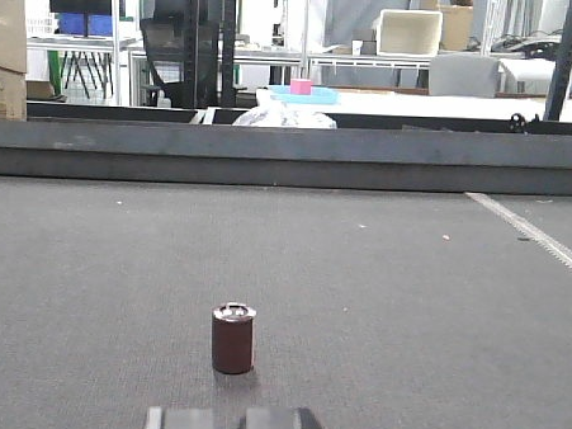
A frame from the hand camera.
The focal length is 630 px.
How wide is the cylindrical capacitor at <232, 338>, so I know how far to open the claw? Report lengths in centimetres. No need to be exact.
3
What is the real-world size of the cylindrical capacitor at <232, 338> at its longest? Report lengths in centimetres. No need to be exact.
5
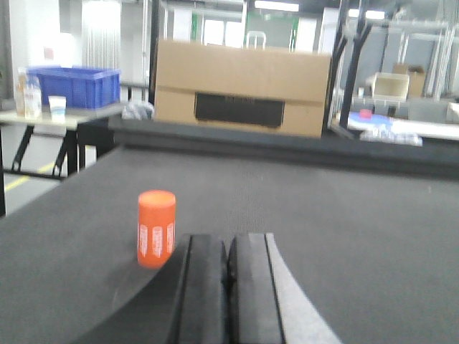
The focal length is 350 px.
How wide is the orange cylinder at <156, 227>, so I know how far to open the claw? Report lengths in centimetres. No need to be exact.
4
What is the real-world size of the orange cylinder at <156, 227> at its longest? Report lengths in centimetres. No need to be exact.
9
